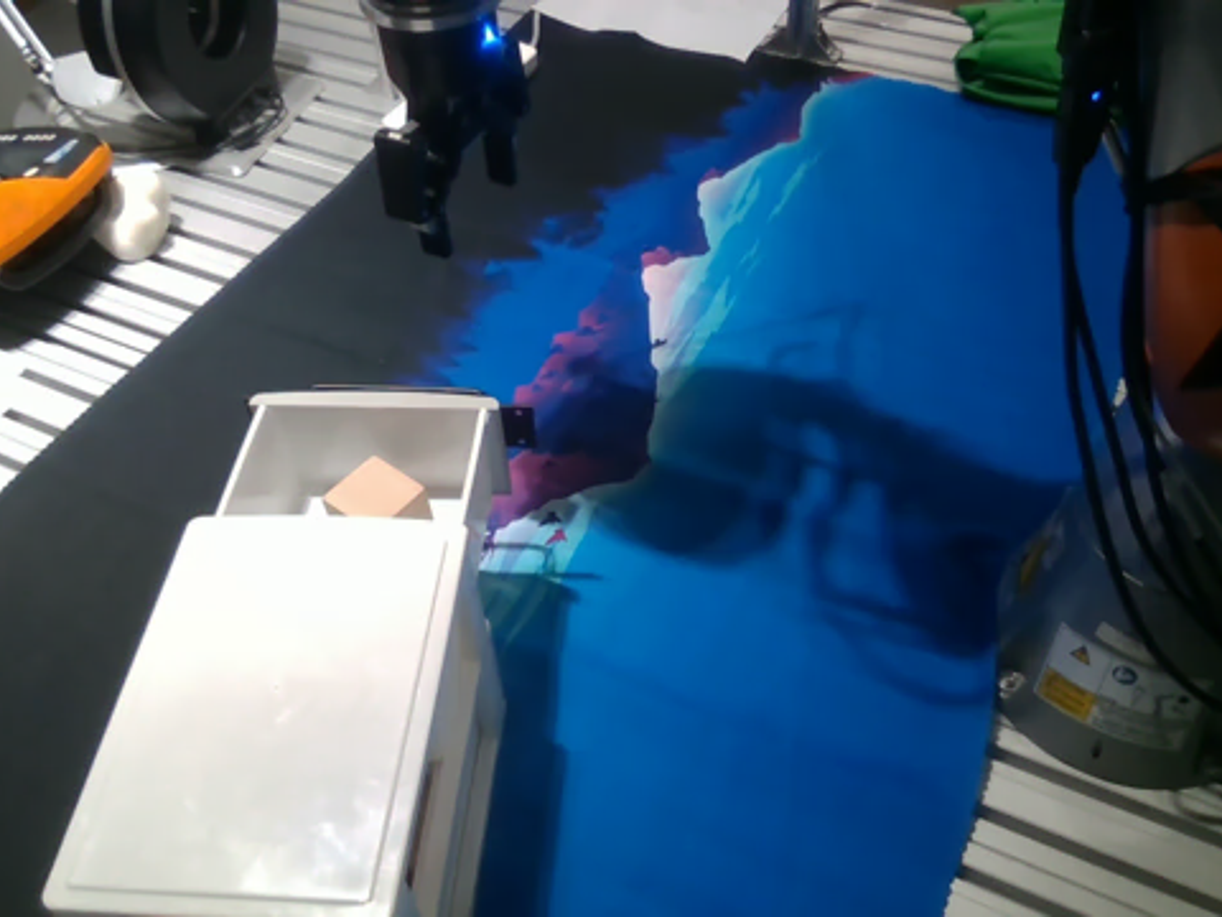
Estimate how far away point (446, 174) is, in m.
0.76
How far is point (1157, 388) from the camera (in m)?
0.53
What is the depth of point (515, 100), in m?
0.82
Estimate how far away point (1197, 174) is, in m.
0.48
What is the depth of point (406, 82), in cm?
72.2
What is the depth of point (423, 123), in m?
0.74
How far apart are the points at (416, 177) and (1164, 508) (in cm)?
48.6
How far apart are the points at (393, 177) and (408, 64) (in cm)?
6.8
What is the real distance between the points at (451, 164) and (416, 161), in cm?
3.5
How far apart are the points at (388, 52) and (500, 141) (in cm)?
13.0
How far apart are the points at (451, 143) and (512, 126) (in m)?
0.08
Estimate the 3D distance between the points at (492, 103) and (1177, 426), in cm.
47.2
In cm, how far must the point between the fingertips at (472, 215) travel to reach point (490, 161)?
4.6
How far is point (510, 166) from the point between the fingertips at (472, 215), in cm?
4.6
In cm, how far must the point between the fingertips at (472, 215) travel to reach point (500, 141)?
5.6
